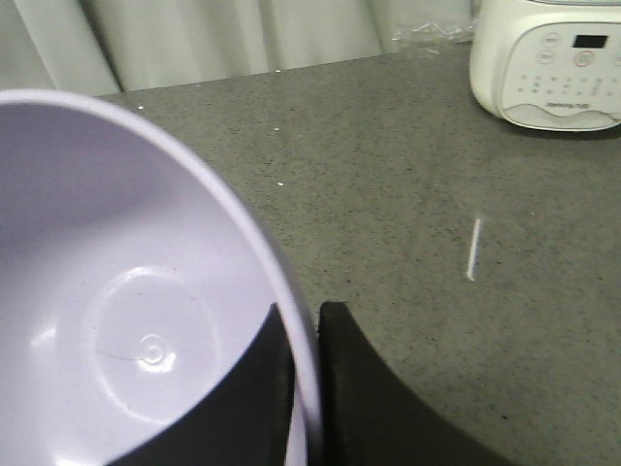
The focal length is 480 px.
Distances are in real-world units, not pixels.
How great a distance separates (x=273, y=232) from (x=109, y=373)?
38.2 centimetres

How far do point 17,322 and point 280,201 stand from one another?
42.1cm

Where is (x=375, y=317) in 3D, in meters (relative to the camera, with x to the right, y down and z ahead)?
(0.062, 0.093, 0.451)

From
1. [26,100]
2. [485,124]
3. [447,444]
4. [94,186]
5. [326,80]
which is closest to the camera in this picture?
[447,444]

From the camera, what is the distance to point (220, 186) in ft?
0.345

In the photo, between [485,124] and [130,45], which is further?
[130,45]

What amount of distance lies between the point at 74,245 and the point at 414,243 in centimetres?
39.6

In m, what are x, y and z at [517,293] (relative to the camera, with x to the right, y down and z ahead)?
(0.194, 0.070, 0.454)

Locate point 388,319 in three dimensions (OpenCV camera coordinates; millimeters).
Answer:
(73, 94, 449)

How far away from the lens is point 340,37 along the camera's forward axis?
754 mm

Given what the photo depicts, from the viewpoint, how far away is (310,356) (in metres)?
0.094

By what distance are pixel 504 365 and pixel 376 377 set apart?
371mm

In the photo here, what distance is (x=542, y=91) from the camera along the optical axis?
21.29 inches

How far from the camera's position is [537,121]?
0.571 meters

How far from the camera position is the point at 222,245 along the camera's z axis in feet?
0.469

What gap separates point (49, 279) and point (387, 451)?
0.136 metres

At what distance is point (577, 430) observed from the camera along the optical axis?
369 millimetres

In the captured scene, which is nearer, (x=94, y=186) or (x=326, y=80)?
(x=94, y=186)

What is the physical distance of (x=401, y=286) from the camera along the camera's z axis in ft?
1.547

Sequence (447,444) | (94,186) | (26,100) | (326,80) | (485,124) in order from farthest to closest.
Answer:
(326,80)
(485,124)
(94,186)
(26,100)
(447,444)

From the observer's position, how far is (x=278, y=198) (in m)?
0.574

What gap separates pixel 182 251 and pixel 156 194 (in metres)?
0.021

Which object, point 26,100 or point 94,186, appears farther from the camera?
point 94,186
